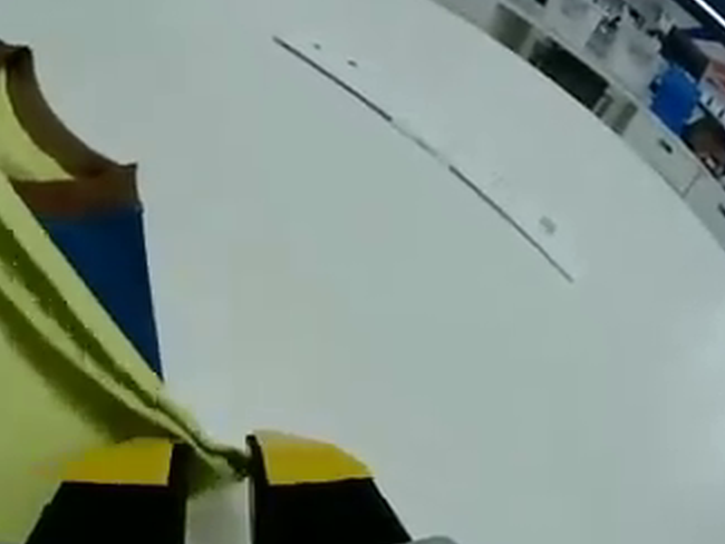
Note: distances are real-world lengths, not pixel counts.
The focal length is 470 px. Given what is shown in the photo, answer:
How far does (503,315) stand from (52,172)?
0.22 metres

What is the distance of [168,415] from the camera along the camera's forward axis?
11.9 cm

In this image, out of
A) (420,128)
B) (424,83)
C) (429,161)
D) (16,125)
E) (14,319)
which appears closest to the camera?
(14,319)

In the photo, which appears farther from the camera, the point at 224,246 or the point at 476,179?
the point at 476,179

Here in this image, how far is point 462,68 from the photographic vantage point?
20.71 inches

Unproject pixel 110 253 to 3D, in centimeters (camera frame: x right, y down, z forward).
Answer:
(-8.4, -0.6, 14.2)

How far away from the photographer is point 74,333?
118 millimetres

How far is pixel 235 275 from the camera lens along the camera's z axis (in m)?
0.17

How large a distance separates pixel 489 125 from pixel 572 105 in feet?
1.29

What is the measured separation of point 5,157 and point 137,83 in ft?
0.34

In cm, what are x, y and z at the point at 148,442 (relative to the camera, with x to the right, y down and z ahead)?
(-4.6, 4.0, 9.5)

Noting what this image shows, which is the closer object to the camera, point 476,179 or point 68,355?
point 68,355

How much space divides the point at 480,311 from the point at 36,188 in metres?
0.20

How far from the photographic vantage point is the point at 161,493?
0.08 metres

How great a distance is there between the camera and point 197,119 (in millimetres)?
229

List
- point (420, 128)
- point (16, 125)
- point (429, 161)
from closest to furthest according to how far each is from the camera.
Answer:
point (16, 125) < point (429, 161) < point (420, 128)

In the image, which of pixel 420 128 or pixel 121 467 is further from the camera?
pixel 420 128

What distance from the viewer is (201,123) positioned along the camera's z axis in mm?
228

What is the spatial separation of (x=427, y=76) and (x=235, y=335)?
0.37 m

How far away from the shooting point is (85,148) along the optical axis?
0.17 metres

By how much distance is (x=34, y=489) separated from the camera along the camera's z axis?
0.09 metres

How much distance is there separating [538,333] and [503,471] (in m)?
0.09

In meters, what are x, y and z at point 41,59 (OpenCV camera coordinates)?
(-0.180, -0.126, 0.207)
